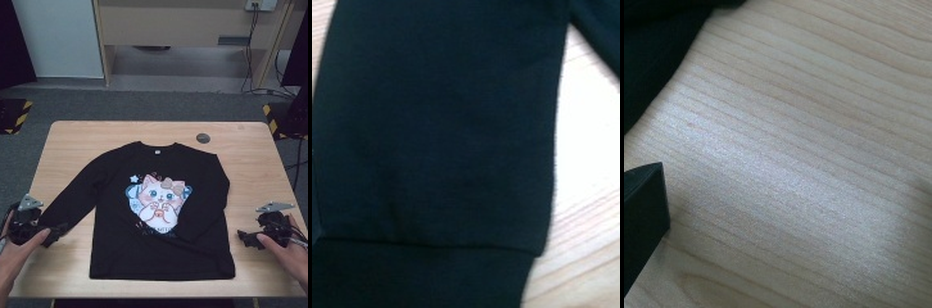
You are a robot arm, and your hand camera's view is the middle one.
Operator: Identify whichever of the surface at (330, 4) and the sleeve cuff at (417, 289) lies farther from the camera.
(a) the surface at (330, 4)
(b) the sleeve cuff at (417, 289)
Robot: a
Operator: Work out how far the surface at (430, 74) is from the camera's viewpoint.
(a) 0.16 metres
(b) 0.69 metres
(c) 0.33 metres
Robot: a
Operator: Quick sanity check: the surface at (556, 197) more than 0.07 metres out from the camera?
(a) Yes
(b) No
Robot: a
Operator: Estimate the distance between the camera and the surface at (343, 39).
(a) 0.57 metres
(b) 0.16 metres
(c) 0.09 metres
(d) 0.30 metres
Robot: b
